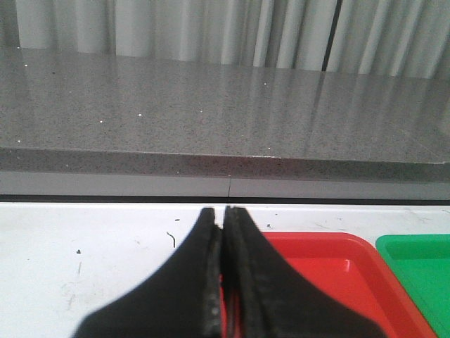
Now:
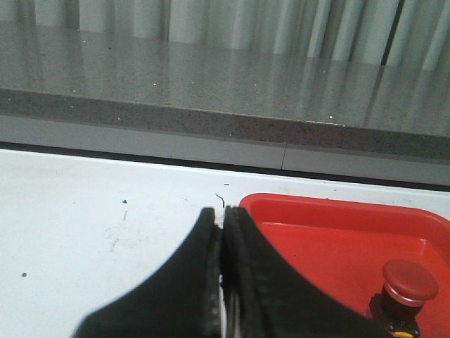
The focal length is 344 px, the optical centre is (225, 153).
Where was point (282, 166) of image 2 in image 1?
[228, 194]
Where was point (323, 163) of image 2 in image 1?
[265, 189]
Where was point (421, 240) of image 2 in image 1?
[346, 261]
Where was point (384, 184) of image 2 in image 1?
[320, 202]
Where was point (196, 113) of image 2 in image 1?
[143, 155]
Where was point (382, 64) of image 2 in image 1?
[323, 69]
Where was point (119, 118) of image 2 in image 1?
[67, 165]
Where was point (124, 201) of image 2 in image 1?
[78, 251]
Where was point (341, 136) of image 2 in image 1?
[278, 167]
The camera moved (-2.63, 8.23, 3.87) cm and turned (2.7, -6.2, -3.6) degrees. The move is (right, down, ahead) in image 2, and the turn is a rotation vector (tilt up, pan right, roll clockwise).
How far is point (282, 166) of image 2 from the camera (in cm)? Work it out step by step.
In image 1: (228, 194)
Lens distortion: small
Without the rotation = (228, 194) rotated by (-2.7, 6.2, 3.6) degrees = (262, 212)
Parallax in y = 212 - 166 = 46 px
Pixels from centre = 212 - 153 = 59 px
Depth = (focal length * move down - pixels from centre * move ahead) / parallax = (344 * 8.23 - 59 * 3.87) / 46 = (2831.12 - 228.33) / 46 = 2602.79 / 46 = 56.6 cm
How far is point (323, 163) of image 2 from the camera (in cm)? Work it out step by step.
In image 1: (265, 189)
Lens distortion: small
Without the rotation = (265, 189) rotated by (-2.7, 6.2, 3.6) degrees = (301, 210)
Parallax in y = 210 - 163 = 47 px
Pixels from centre = 210 - 153 = 57 px
Depth = (focal length * move down - pixels from centre * move ahead) / parallax = (344 * 8.23 - 57 * 3.87) / 47 = (2831.12 - 220.59) / 47 = 2610.53 / 47 = 55.5 cm
